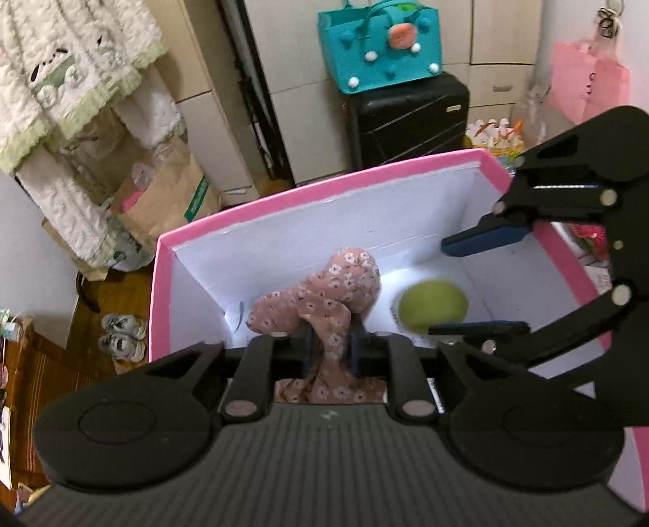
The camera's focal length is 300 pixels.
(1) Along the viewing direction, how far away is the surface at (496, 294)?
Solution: 0.189 m
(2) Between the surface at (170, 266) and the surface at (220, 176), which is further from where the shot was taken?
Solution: The surface at (220, 176)
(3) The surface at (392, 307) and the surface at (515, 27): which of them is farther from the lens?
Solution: The surface at (515, 27)
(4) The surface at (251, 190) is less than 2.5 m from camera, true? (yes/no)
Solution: Yes
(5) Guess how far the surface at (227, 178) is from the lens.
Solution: 1.139 m
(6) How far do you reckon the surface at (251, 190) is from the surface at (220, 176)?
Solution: 0.147 m
